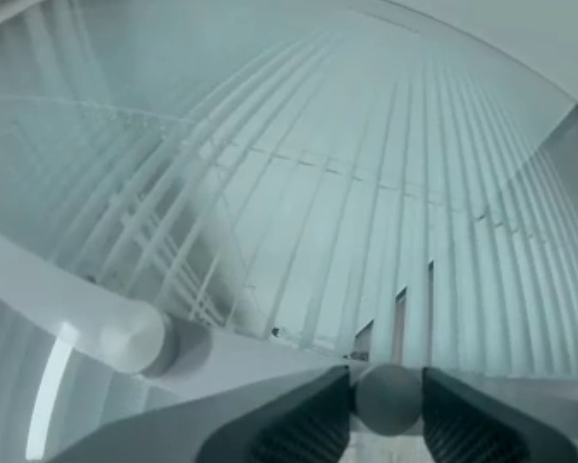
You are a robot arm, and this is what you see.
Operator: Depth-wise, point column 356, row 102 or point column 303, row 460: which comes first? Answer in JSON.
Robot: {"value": "point column 303, row 460"}
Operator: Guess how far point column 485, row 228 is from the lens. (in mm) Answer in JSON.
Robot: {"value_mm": 165}
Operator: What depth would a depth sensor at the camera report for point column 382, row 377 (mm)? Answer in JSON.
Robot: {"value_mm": 90}
